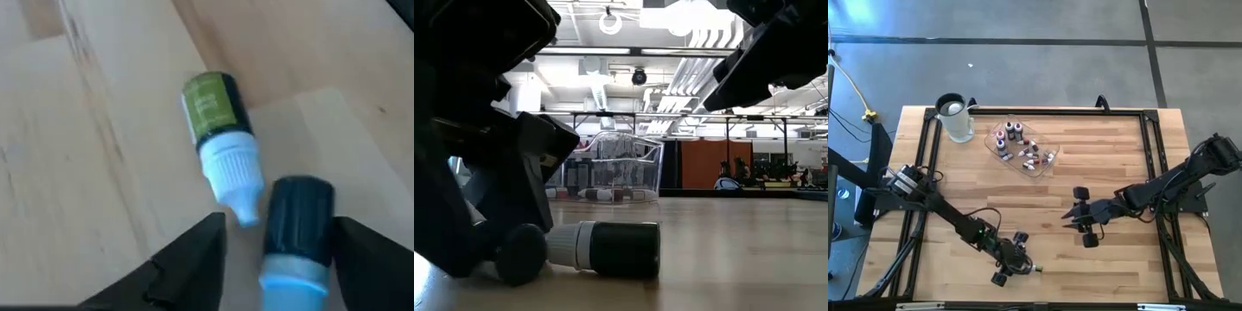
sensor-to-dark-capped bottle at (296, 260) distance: 9.5cm
